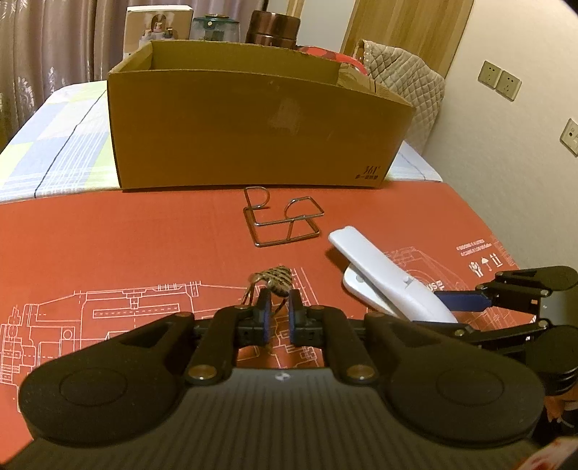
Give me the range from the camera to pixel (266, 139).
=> Roughly 26.5 centimeters
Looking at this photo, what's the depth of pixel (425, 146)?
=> Roughly 97.5 centimeters
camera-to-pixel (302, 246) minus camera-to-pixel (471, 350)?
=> Roughly 20.7 centimeters
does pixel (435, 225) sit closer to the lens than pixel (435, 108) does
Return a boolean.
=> True
